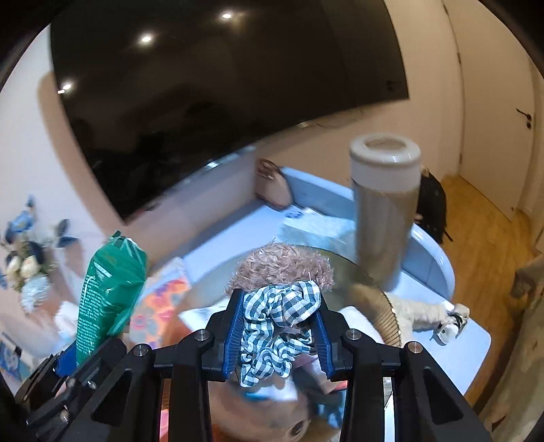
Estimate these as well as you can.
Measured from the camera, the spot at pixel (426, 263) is 237mm away.
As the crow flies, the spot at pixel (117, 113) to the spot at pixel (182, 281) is 326mm.
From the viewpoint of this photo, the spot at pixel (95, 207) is 321mm away.
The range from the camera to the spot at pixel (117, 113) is 208mm.
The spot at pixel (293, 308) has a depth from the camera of 97mm.
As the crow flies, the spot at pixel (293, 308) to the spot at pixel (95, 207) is 462mm.
